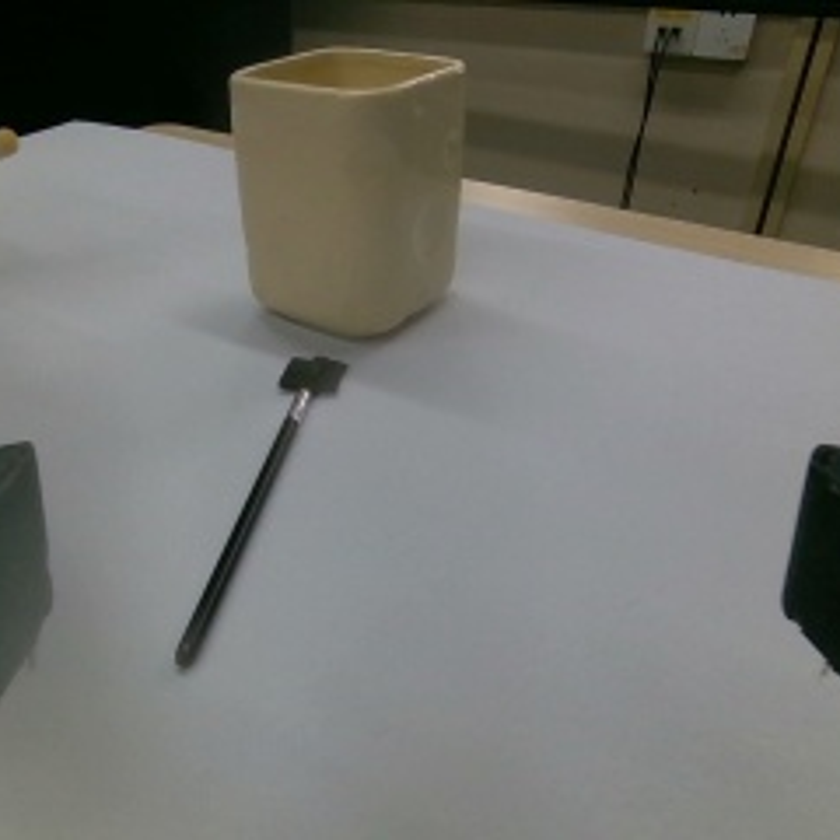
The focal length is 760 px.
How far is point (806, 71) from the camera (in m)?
1.247
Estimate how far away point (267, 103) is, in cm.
30.6
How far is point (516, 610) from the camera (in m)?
0.220
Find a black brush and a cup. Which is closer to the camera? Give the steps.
Black brush: pixel (253, 509), depth ≈ 25.5 cm
Cup: pixel (351, 187), depth ≈ 30.3 cm
Comparison: 25.5 < 30.3
Closer to the camera: black brush
